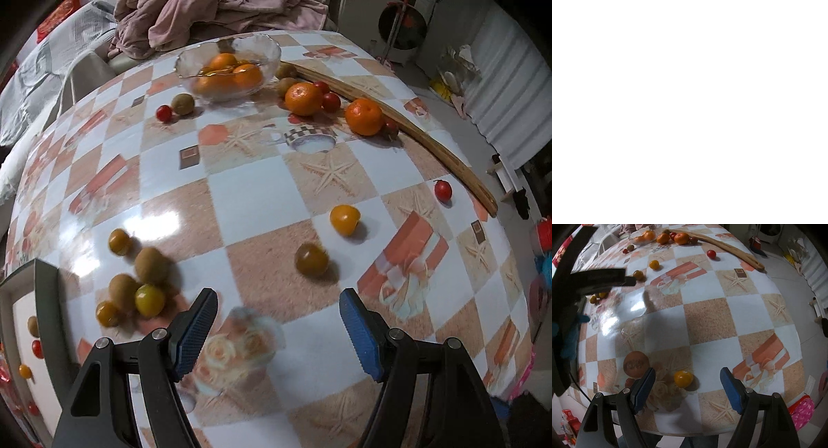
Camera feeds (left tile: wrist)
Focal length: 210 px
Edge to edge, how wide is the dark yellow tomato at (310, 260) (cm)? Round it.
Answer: Roughly 2 cm
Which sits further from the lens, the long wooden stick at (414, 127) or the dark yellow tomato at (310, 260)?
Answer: The long wooden stick
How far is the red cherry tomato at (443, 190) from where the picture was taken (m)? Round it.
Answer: Roughly 0.16 m
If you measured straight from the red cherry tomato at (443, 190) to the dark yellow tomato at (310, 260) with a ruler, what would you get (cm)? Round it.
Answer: Roughly 15 cm
